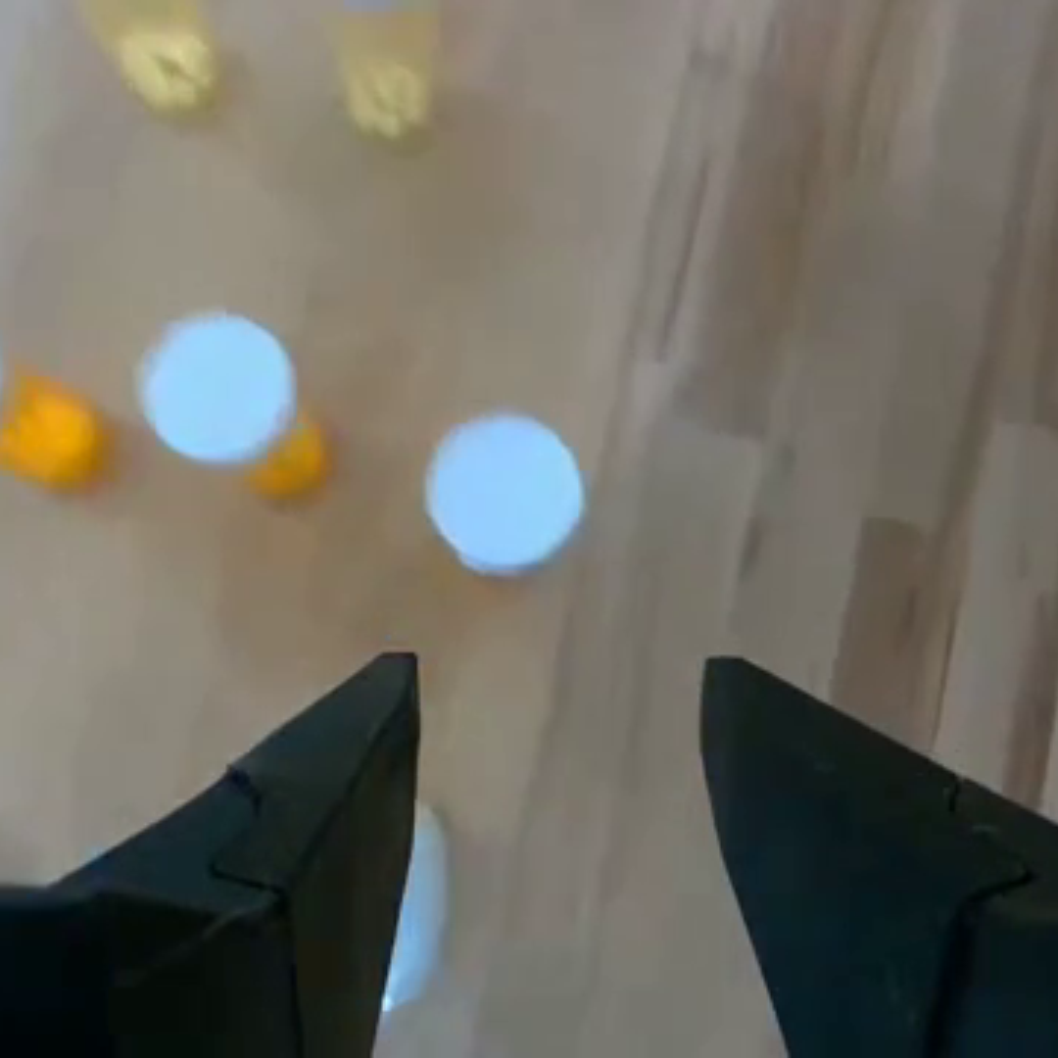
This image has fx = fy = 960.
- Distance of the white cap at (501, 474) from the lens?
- Around 0.166 metres.
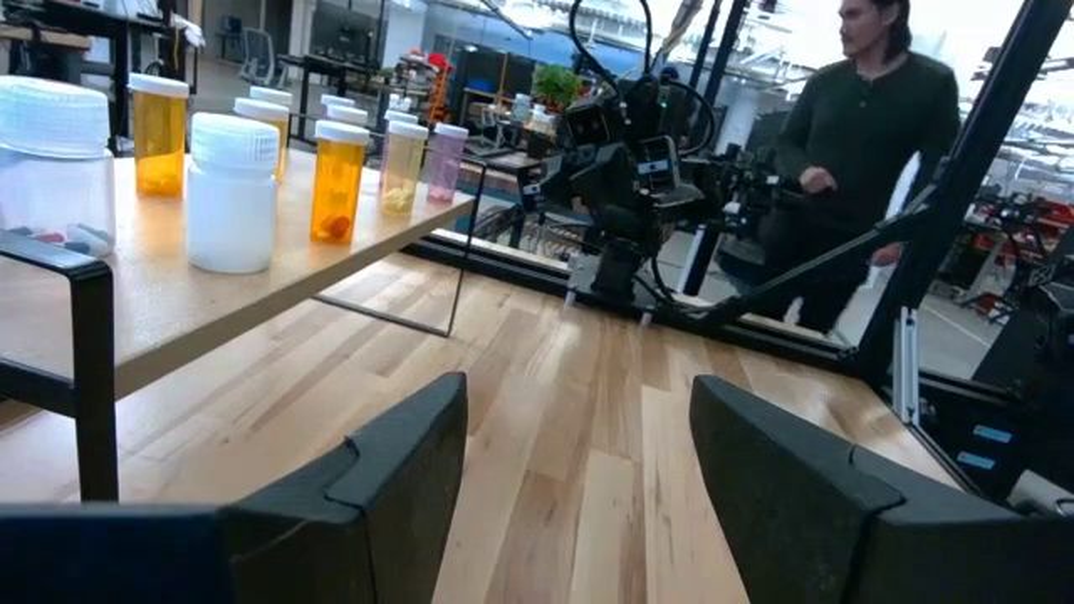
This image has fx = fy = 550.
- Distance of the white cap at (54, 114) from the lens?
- Around 0.181 metres.
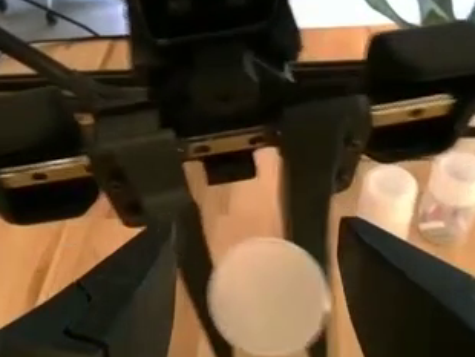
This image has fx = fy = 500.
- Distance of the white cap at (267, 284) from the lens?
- Around 0.106 metres.
